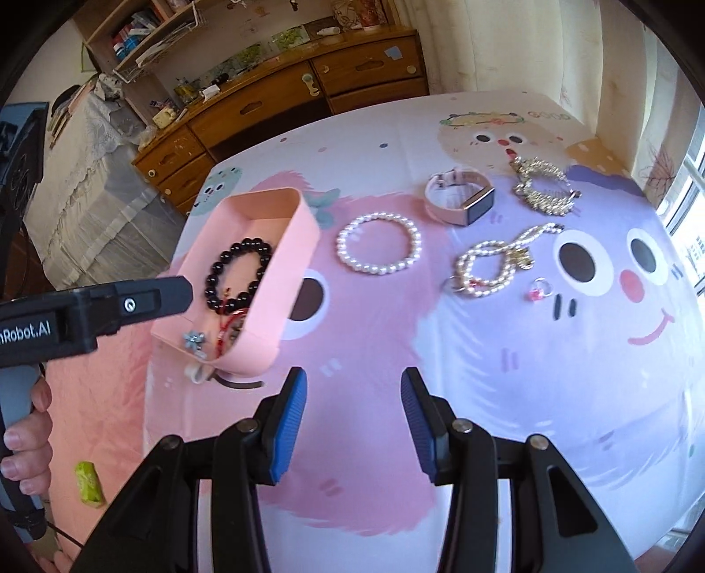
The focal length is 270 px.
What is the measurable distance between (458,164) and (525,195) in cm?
8.4

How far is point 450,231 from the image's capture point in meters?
0.219

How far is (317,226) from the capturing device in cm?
25.3

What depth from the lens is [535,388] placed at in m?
0.148

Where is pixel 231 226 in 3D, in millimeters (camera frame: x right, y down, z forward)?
(-147, -93, 293)

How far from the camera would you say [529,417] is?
0.464 feet

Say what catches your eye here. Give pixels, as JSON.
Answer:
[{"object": "tiny pink ring", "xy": [540, 289]}]

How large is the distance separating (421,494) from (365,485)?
0.039 metres

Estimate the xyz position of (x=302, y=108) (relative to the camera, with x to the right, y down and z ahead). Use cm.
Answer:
(-17.5, -66.2, 72.8)

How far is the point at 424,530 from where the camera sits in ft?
0.424

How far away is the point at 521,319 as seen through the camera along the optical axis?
0.171m

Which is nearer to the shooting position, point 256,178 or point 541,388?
point 541,388

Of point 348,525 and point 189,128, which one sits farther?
point 189,128

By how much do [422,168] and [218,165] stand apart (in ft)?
1.324

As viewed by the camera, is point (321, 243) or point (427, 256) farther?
point (321, 243)

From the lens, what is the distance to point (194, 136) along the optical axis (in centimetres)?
73.3

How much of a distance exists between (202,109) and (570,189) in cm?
104.0

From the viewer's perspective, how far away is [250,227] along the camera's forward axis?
11.76 inches
